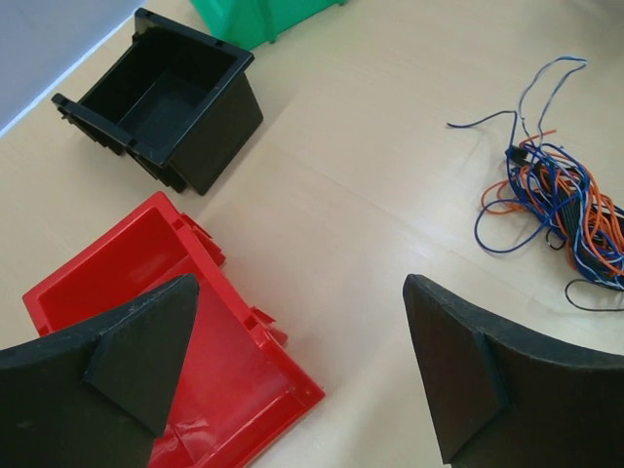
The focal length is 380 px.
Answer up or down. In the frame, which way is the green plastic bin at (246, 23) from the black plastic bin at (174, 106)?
Up.

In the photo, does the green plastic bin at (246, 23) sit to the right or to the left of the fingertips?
Left.

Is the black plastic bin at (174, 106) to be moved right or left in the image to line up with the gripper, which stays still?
Right.

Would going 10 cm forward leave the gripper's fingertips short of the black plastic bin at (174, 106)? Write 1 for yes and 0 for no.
1

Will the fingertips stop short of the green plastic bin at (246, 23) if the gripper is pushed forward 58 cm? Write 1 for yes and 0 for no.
0

